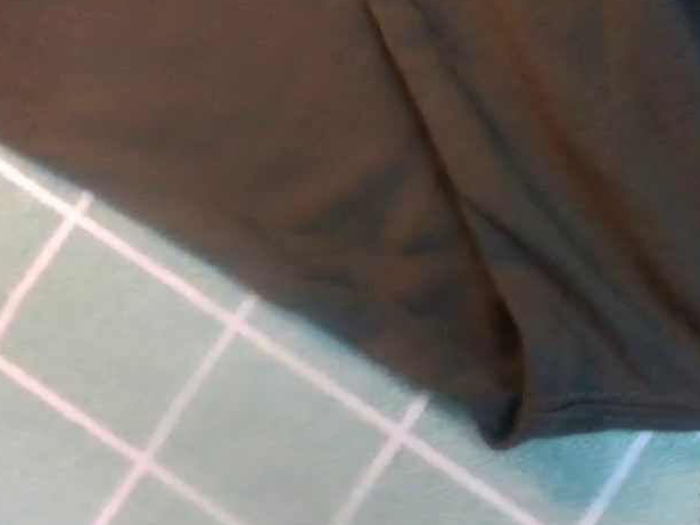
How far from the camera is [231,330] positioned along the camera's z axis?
27.9cm

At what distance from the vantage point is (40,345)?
0.950 ft

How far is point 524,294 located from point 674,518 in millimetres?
69

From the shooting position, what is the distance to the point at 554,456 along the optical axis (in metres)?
0.260

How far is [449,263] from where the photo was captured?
10.32 inches

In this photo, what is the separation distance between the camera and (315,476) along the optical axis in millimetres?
272

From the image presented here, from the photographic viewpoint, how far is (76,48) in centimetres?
28.9

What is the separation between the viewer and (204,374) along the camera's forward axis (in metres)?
0.280

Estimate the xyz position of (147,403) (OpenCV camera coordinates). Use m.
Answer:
(-0.052, 0.037, 0.283)

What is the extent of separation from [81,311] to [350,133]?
8.5 centimetres

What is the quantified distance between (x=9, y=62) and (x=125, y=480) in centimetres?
11.5

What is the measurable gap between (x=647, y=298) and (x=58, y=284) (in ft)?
0.506

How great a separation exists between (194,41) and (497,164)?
88 millimetres

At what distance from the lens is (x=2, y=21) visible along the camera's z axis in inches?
11.58

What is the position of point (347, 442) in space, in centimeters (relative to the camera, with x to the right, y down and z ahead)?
(0.0, 4.7, 27.1)

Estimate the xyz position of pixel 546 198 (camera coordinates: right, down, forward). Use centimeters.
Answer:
(4.9, -1.6, 25.3)

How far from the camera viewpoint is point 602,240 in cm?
24.9

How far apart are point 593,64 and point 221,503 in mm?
148
